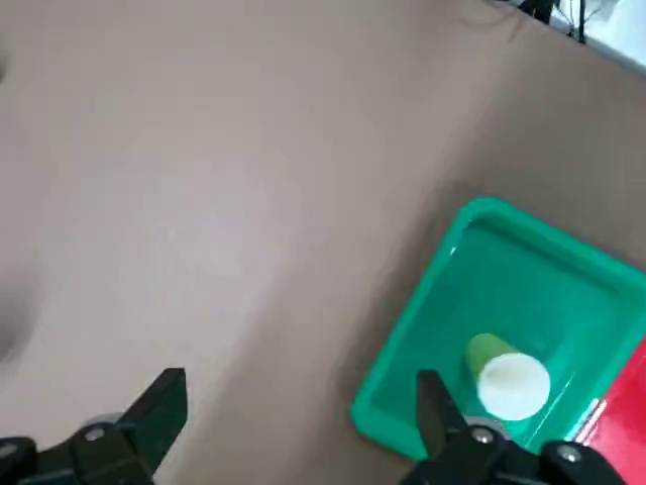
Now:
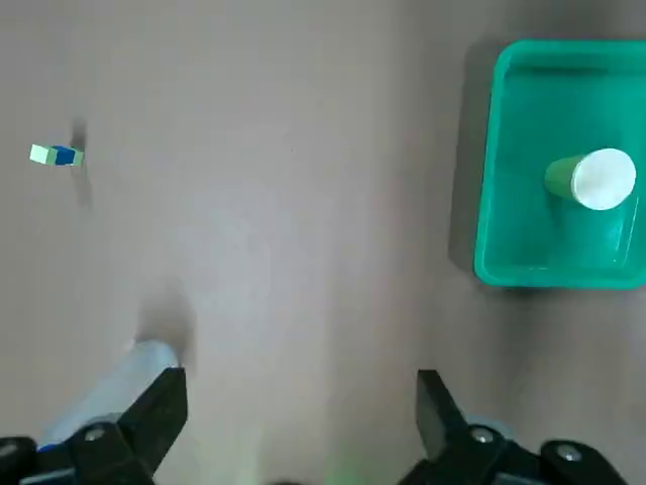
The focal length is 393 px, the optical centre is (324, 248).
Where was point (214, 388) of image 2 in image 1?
[25, 408]
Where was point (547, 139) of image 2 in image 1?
[485, 308]
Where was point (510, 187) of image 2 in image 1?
[428, 339]
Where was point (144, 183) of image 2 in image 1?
[47, 159]
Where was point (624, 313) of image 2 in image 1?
out of view
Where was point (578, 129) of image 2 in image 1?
[520, 313]
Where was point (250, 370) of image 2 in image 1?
[75, 406]
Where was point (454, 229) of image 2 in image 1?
[352, 357]
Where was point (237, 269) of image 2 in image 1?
[107, 293]
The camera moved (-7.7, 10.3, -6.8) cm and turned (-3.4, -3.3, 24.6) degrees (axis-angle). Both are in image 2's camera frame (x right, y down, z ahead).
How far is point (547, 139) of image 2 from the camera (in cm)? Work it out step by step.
Match in image 1: (485, 308)
Lens distortion: small
Corrected for the turn = (485, 308) rotated by (3.4, 3.3, -24.6) degrees = (517, 207)
Parallax in y = 207 - 139 = 68 px
Pixels from centre = 207 - 248 = -41 px
Depth = (focal length * move down - pixels from centre * move ahead) / parallax = (393 * 10.3 - (-41) * (-6.8)) / 68 = (4047.9 - 278.8) / 68 = 3769.1 / 68 = 55.4 cm
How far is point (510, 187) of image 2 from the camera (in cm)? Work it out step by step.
Match in image 1: (428, 339)
Lens distortion: small
Corrected for the turn = (428, 339) rotated by (3.4, 3.3, -24.6) degrees = (475, 260)
Parallax in y = 260 - 187 = 73 px
Pixels from centre = 260 - 248 = 12 px
Depth = (focal length * move down - pixels from centre * move ahead) / parallax = (393 * 10.3 - 12 * (-6.8)) / 73 = (4047.9 - (-81.6)) / 73 = 4129.5 / 73 = 56.6 cm
